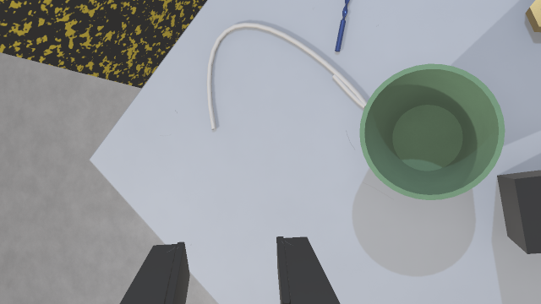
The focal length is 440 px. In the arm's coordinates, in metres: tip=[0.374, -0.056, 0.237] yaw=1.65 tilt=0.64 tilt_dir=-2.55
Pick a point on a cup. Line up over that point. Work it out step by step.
Cup: at (432, 132)
Spot straight below the gripper: (346, 196)
Error right in the picture ≈ 0.067 m
Error up in the picture ≈ 0.046 m
Picture right, in the arm's axes = (cos(yaw), sin(yaw)) = (cos(1.65), sin(1.65)) = (-0.079, 0.997)
Picture up, in the arm's axes = (-sin(yaw), cos(yaw)) = (-0.997, -0.079)
Move = error right * picture right + error up * picture up = 0.067 * (-0.079, 0.997) + 0.046 * (-0.997, -0.079) = (-0.051, 0.063) m
New position = tip + move = (0.374, -0.056) + (-0.051, 0.063) = (0.323, 0.007) m
Length of the move = sqrt((-0.051)^2 + 0.063^2) = 0.081 m
Lined up already (within 0.02 m)? 0.081 >= 0.02, so no
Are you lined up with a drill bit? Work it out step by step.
Drill bit: at (341, 27)
Spot straight below the gripper: (346, 196)
Error right in the picture ≈ 0.005 m
Error up in the picture ≈ 0.133 m
Picture right, in the arm's axes = (cos(yaw), sin(yaw)) = (cos(1.65), sin(1.65)) = (-0.079, 0.997)
Picture up, in the arm's axes = (-sin(yaw), cos(yaw)) = (-0.997, -0.079)
Move = error right * picture right + error up * picture up = 0.005 * (-0.079, 0.997) + 0.133 * (-0.997, -0.079) = (-0.133, -0.006) m
New position = tip + move = (0.374, -0.056) + (-0.133, -0.006) = (0.241, -0.062) m
Length of the move = sqrt((-0.133)^2 + (-0.006)^2) = 0.133 m
Lined up (within 0.02 m)? 0.133 >= 0.02, so no
